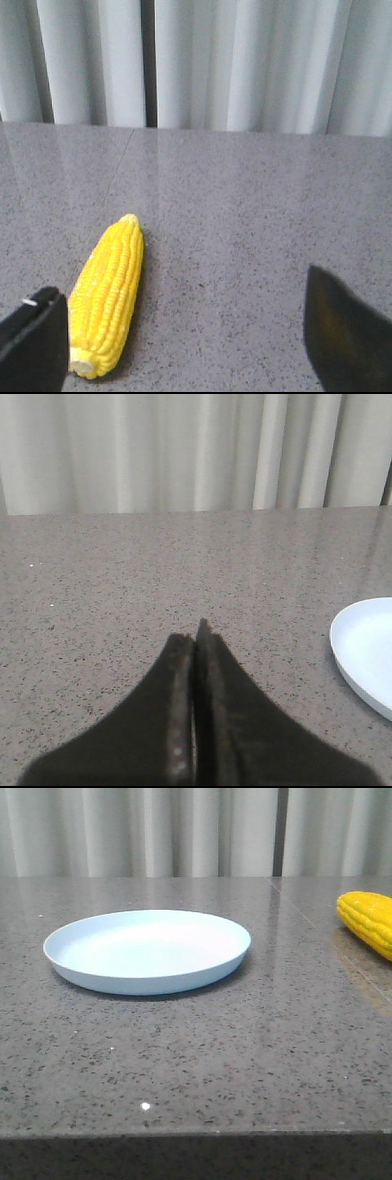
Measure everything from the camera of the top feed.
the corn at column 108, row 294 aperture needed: 2.0 inches.
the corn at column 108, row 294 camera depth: 12.9 inches.
